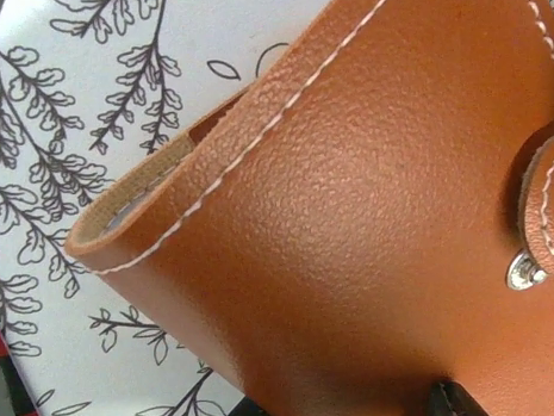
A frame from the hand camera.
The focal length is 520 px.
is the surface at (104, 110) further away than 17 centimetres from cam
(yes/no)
no

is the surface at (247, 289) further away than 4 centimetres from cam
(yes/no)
yes

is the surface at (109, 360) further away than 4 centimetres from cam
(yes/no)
yes

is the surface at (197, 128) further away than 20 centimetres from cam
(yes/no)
no

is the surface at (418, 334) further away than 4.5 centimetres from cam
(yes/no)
yes

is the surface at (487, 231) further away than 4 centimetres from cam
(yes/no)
yes

